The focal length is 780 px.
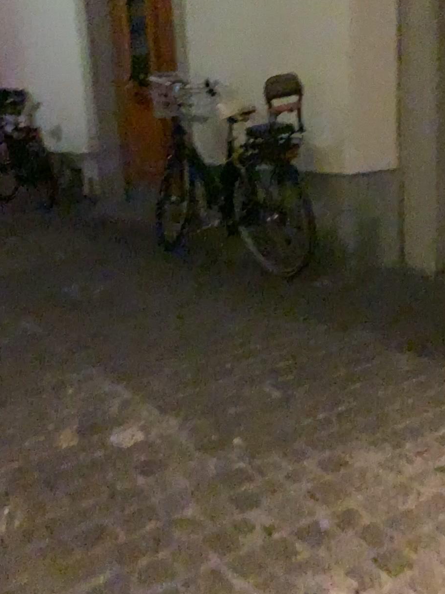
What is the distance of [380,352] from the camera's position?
3.10 meters

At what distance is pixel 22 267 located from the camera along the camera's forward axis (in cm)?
471

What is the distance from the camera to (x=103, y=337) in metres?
3.46

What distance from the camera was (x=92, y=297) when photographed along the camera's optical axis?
4.04 meters

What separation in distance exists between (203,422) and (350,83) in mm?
2125

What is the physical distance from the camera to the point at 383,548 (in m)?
1.91

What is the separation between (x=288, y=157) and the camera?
4259 mm

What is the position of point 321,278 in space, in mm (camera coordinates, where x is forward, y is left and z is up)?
(4025, -514, 95)

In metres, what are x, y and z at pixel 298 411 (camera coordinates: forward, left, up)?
(2.66, -0.26, -0.39)

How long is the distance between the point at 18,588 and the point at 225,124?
3.24 metres

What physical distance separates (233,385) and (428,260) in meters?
1.62

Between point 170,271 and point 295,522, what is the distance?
8.20 feet

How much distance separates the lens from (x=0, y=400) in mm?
2900

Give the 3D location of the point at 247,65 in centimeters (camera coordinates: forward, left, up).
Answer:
(457, -15, 138)

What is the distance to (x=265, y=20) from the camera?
172 inches

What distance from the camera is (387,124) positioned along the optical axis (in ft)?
12.9

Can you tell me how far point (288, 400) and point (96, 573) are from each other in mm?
1039

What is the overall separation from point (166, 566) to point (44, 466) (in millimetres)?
652
